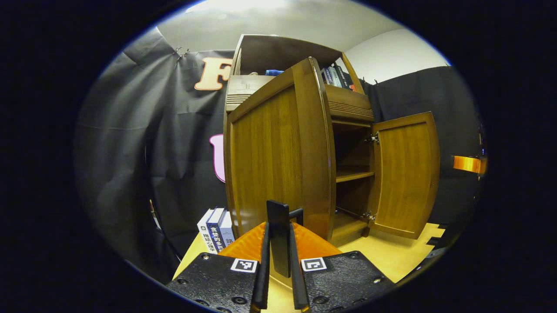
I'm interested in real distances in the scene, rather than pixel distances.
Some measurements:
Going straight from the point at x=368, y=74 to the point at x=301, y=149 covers 176.7 cm.
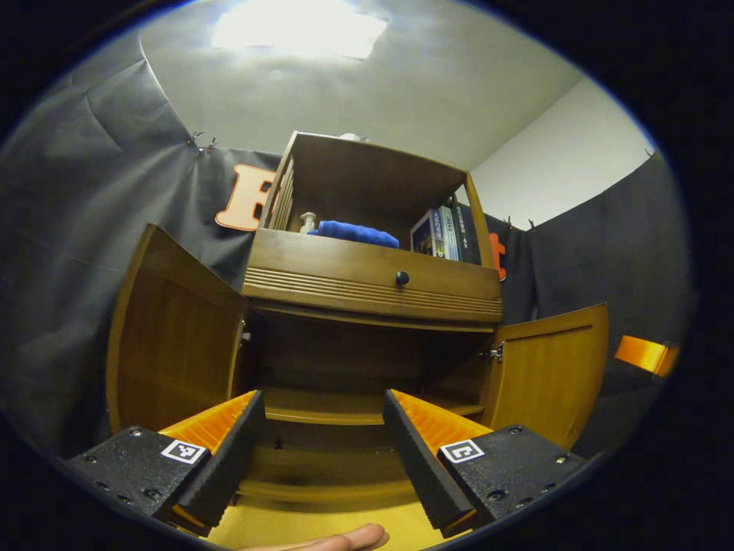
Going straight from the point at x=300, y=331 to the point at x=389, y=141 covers 186.8 cm.
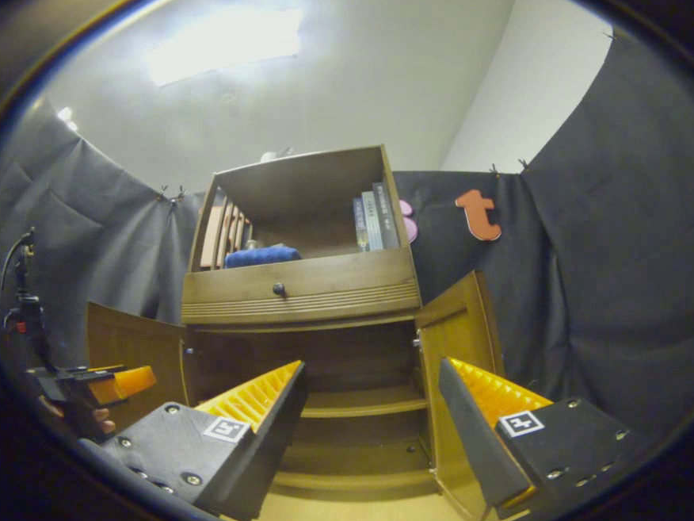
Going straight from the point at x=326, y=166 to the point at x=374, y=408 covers 80.6 cm.
